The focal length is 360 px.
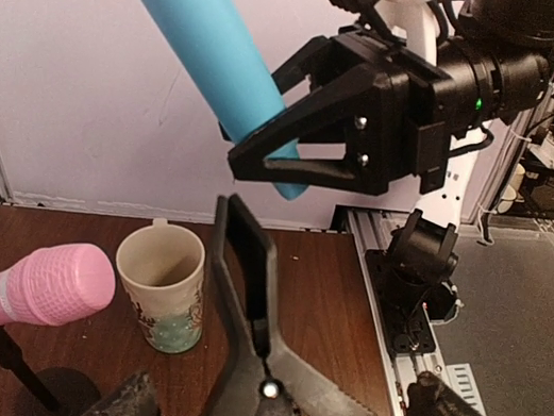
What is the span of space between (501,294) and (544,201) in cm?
257.6

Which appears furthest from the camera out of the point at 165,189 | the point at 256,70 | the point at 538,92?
the point at 165,189

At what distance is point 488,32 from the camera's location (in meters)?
0.16

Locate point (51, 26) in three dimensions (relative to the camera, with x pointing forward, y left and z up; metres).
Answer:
(0.453, 0.368, 0.296)

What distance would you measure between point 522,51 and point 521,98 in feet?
0.09

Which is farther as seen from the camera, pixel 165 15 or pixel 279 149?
pixel 279 149

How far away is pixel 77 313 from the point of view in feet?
0.53

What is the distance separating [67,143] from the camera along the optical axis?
0.58 m

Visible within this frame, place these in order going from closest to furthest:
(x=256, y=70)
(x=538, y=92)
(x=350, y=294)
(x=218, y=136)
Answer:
(x=256, y=70) < (x=538, y=92) < (x=350, y=294) < (x=218, y=136)

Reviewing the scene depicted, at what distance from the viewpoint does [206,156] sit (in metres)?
0.61

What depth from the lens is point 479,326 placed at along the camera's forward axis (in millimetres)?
467

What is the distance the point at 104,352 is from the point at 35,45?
50.0 cm

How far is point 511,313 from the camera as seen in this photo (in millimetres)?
489

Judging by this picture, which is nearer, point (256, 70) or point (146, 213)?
point (256, 70)

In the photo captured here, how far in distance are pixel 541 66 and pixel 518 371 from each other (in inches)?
17.38

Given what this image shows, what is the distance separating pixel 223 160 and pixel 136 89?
192 millimetres

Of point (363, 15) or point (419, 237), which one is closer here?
point (363, 15)

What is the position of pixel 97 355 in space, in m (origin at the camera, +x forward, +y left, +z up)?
(0.379, 0.222, -0.182)

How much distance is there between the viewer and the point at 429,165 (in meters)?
0.16

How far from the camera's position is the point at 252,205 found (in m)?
0.66

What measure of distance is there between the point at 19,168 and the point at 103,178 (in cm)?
20.3

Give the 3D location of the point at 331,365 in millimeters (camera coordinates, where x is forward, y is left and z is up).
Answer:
(411, -67, -195)

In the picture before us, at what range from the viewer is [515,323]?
470mm
